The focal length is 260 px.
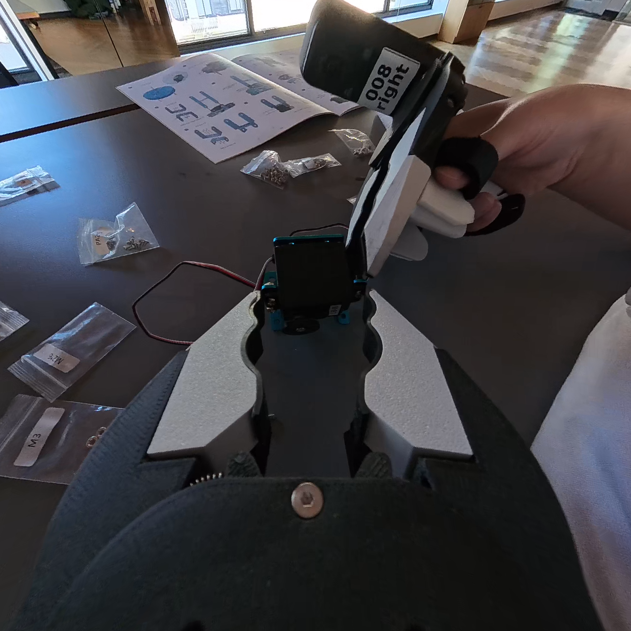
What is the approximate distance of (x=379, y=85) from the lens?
0.195 meters

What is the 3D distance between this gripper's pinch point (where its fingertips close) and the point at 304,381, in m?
0.061

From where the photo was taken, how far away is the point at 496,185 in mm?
206

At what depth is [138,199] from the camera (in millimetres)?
266

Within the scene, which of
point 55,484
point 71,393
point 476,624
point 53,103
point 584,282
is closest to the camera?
point 476,624

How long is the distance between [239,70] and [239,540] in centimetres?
58.9

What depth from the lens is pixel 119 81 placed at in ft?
1.392

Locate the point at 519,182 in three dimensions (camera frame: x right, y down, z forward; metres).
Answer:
(0.154, -0.100, 0.200)

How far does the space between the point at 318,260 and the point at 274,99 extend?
36.9 cm

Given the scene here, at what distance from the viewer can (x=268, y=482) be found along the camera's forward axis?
0.053m

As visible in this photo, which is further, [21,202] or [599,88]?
[21,202]

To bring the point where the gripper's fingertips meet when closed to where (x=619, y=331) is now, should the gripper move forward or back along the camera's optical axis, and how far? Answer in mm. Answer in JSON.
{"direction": "forward", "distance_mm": 31}

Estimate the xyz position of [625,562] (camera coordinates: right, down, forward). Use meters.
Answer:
(0.126, 0.100, 0.107)

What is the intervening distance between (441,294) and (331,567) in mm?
208

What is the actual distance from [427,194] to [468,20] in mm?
5983

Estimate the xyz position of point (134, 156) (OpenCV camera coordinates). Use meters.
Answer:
(-0.210, -0.185, 0.308)

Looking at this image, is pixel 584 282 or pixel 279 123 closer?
pixel 584 282

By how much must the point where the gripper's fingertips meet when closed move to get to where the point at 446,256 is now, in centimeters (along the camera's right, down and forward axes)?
(11.9, -3.9, 8.7)

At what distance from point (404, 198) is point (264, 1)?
14.673 ft

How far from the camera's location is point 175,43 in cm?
266.8

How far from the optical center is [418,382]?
79 millimetres

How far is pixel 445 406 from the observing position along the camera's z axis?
2.84 inches

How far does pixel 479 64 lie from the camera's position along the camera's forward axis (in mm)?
3387

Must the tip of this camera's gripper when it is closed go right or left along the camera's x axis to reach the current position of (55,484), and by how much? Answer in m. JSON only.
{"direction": "left", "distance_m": 0.133}

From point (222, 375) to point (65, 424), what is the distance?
0.140 meters

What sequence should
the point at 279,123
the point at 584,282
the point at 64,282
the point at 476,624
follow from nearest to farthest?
the point at 476,624, the point at 64,282, the point at 584,282, the point at 279,123

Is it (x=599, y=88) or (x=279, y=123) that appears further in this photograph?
(x=279, y=123)
